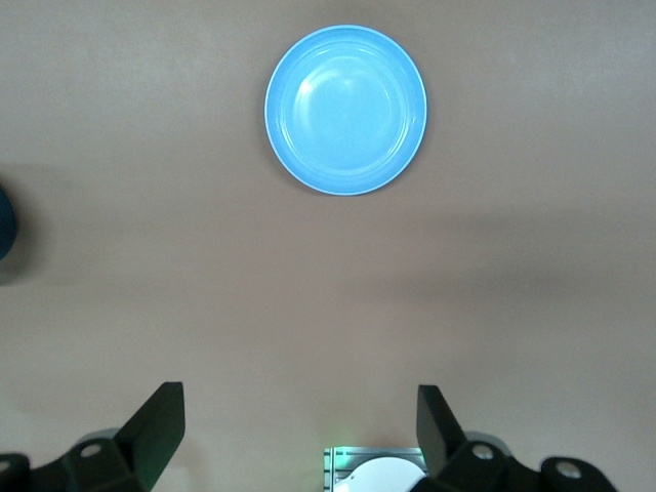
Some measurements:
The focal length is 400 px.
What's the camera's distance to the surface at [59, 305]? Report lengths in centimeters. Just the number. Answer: 59.9
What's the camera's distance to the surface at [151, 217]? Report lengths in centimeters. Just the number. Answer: 55.5
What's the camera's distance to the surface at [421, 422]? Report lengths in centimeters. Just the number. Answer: 13.8
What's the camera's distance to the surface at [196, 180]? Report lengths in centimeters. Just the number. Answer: 53.8
